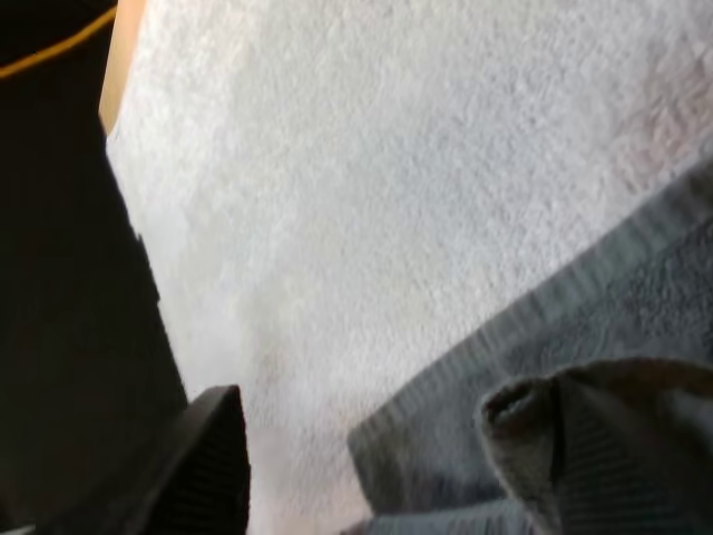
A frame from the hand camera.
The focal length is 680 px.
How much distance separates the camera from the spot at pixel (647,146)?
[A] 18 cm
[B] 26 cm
[A] 18 cm

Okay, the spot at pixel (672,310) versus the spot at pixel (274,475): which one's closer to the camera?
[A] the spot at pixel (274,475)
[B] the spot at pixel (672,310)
[B] the spot at pixel (672,310)

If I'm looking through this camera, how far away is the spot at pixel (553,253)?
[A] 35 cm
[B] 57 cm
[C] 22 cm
[C] 22 cm

